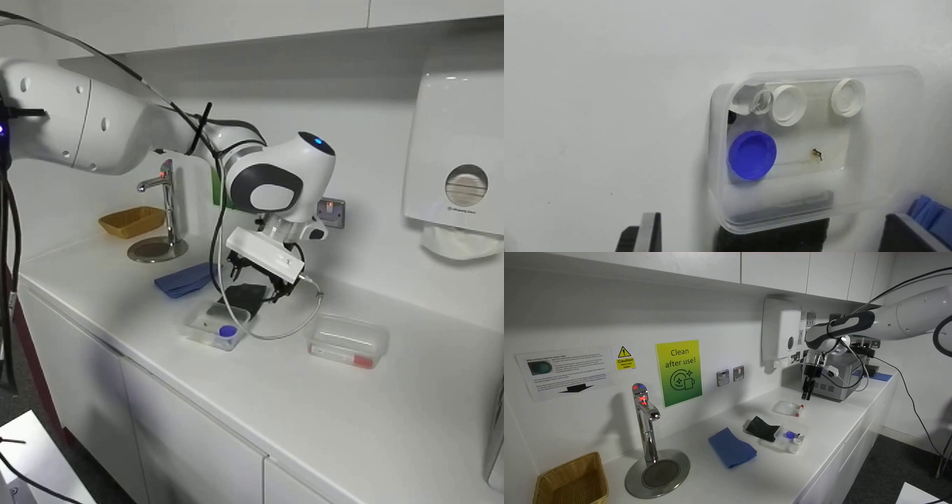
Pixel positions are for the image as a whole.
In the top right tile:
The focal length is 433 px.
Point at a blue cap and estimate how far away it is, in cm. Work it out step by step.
Location: (752, 154)
Opposite edges: (736, 175), (767, 133)
Apparent size = √((767 − 736)² + (175 − 133)²) = 52 px
Real size ≈ 4.1 cm
Distance = focal length × real size / apparent size = 433 × 4.1 / 52 = 34.1 cm
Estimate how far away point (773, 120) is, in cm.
33.8
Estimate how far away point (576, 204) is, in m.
0.306
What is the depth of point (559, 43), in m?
0.262
